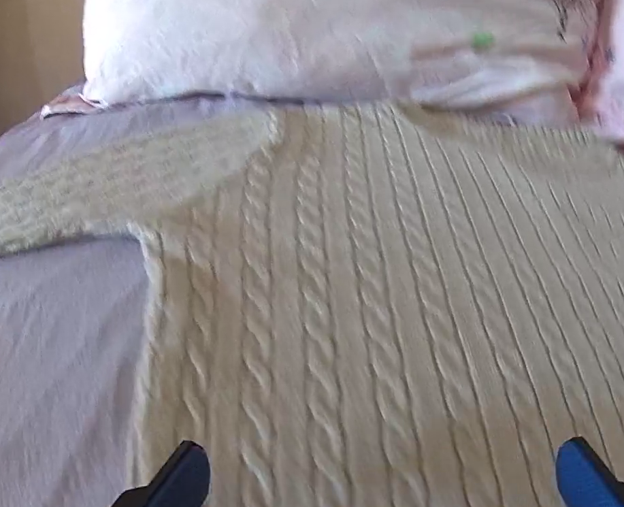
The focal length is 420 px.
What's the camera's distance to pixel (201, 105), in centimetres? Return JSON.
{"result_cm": 36}
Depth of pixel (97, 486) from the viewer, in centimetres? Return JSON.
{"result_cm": 13}
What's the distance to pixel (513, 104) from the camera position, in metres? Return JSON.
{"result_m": 0.33}
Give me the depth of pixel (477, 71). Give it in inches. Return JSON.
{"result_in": 13}
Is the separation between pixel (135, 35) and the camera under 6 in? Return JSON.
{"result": false}
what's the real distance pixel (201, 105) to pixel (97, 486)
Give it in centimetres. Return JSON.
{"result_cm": 32}
